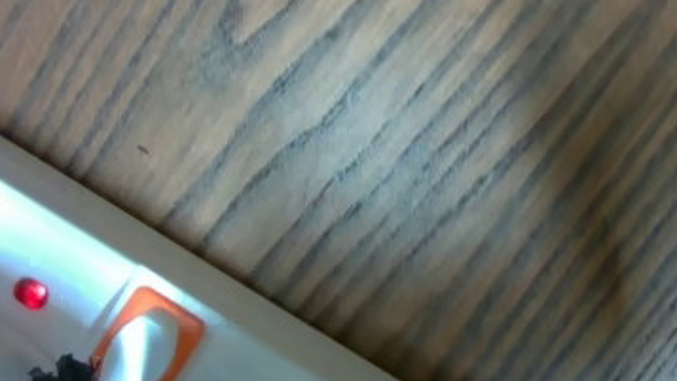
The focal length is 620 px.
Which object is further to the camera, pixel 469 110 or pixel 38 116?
pixel 38 116

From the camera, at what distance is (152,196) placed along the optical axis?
0.464 ft

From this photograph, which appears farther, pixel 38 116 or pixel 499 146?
pixel 38 116

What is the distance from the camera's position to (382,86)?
126 millimetres

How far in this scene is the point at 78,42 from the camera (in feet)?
0.467

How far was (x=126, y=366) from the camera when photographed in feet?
0.387

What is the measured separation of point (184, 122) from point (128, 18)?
2.6cm

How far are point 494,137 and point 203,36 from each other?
0.213 ft

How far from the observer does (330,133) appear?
0.426ft

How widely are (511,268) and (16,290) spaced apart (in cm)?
9.4

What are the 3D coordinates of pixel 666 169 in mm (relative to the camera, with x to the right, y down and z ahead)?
(64, -4, 114)

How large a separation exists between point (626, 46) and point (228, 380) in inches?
3.87

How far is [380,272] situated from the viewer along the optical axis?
0.130m

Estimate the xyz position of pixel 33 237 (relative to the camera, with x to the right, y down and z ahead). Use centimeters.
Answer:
(-5.7, 0.9, 12.4)

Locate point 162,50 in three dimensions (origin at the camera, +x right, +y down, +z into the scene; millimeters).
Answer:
(-37, -30, 138)

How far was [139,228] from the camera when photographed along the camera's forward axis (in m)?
0.136

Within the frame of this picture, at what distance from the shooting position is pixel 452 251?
0.413 feet

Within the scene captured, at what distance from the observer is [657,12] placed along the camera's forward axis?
111mm

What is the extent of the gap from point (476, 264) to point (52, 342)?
8.1 centimetres

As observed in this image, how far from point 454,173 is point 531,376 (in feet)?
0.148
